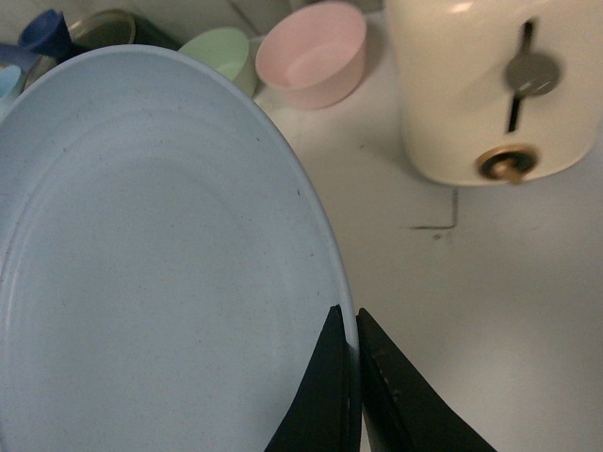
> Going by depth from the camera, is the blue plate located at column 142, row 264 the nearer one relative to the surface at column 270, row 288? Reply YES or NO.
NO
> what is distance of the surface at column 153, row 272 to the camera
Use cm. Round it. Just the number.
14
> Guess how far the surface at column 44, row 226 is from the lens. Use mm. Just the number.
179
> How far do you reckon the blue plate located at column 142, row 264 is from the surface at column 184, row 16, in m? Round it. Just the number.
0.41
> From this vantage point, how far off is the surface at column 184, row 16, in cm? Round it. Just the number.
45
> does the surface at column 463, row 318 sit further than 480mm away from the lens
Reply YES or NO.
NO
